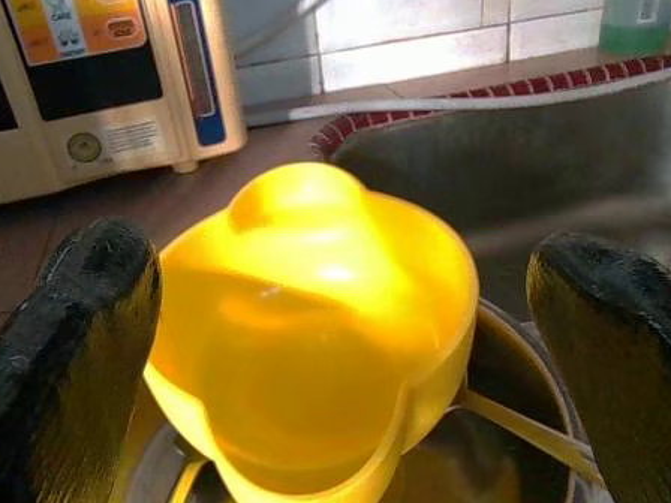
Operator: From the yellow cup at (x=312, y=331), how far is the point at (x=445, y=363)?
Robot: ~3.2 inches
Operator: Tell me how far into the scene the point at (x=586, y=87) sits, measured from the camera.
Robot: It's about 20.9 inches away.
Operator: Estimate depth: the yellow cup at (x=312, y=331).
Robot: The depth is 9.2 inches.
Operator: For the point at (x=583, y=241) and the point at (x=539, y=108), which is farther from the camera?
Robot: The point at (x=539, y=108).
